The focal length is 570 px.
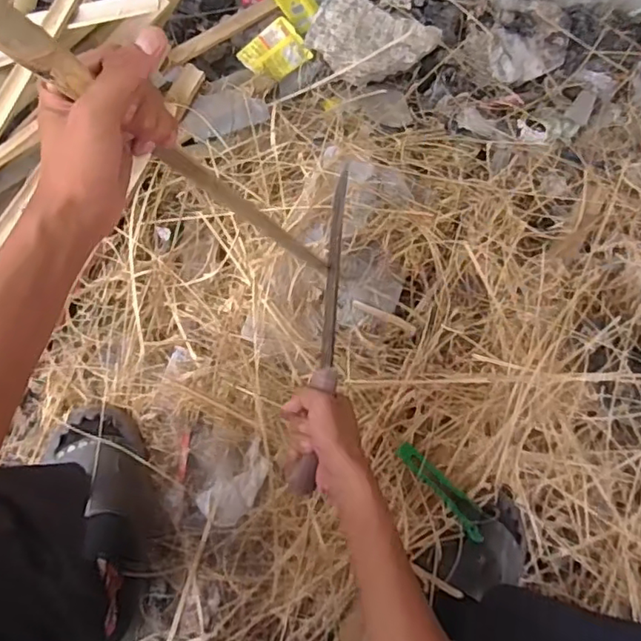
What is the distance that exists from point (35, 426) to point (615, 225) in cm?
92.2

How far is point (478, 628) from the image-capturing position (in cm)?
67.8

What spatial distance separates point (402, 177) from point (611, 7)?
68.4 cm

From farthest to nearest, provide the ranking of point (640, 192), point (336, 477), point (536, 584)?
point (640, 192) > point (536, 584) > point (336, 477)

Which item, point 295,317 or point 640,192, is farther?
point 640,192

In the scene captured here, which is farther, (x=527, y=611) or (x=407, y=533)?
(x=407, y=533)

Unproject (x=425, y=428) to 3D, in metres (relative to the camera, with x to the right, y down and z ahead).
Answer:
(0.135, 0.129, 0.810)

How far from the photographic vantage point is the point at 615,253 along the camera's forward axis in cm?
93.1

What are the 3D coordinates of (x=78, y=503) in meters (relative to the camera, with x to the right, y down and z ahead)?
(-0.262, 0.186, 0.652)

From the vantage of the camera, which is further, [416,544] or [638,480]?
[638,480]

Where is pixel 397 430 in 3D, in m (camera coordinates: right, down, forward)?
(0.099, 0.133, 0.814)

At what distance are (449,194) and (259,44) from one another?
1.563 ft

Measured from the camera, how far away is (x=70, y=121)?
0.31m

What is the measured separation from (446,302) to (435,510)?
26.6 cm

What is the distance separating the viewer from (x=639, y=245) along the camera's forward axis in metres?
0.93

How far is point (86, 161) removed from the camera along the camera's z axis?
0.32 meters

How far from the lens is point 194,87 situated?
0.95 meters

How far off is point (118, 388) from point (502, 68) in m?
0.89

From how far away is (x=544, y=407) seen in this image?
2.744 feet

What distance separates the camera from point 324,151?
0.90 meters

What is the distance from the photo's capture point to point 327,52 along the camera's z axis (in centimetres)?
97.2

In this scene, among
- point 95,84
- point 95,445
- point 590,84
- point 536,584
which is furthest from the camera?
point 590,84

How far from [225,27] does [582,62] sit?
28.63 inches
